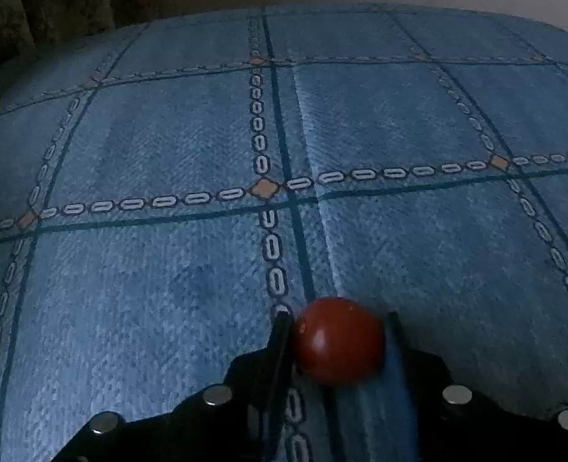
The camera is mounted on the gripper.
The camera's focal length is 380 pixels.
* **direct distance the surface at (199, 428)–the surface at (56, 191) (centimetres):** 16.6
* **Euclidean distance the surface at (534, 345) to the surface at (258, 443) (centimetres):** 12.1
* **depth of the surface at (199, 428) (centimetres):** 7.5
* **sensor-to-surface at (60, 285) distance (centimetres):** 14.8
* **the surface at (334, 113) depth value (centimetres):** 22.6
* **which nearer the surface at (258, 443) vs the surface at (534, 345):** surface at (258, 443)
* **distance camera to the surface at (56, 191) (centimetres):** 18.4
* **depth at the surface at (431, 61) (centimetres):** 28.4
